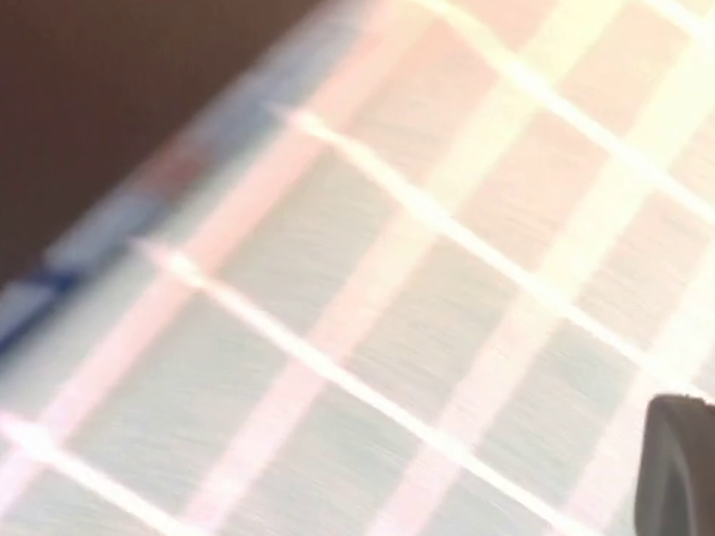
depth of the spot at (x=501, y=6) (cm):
24.2
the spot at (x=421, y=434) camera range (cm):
20.5
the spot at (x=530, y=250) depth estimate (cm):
22.5
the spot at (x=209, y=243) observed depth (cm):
20.6
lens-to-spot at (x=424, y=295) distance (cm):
21.6
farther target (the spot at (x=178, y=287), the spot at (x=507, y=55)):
spot at (x=507, y=55)
